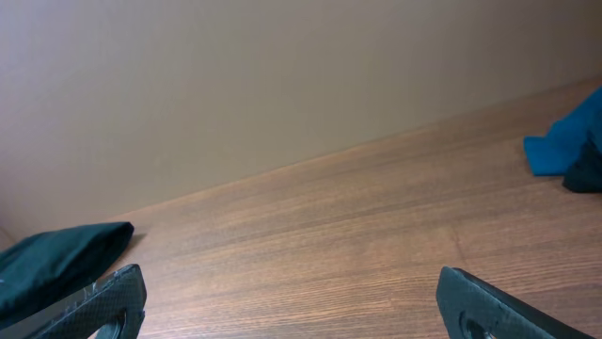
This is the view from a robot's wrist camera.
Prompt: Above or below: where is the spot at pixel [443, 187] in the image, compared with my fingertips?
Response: above

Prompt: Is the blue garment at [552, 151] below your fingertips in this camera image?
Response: no

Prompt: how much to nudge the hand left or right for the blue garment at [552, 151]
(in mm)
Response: 312 mm to the right

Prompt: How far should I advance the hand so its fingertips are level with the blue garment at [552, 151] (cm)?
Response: 27.9 cm

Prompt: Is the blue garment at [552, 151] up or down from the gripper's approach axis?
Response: down

